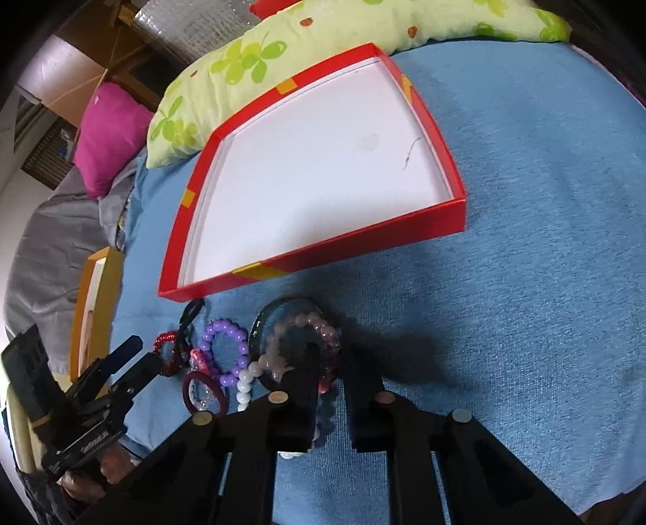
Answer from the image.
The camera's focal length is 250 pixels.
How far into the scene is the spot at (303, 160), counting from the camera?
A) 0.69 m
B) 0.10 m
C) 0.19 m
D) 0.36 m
C
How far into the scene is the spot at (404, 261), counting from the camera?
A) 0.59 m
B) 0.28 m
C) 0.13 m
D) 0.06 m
C
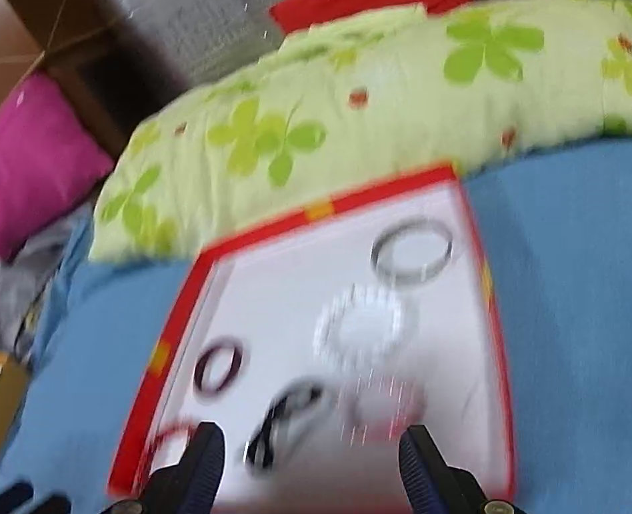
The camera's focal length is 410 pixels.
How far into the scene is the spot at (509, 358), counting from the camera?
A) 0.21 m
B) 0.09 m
A
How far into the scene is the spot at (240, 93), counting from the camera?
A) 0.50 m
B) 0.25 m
A
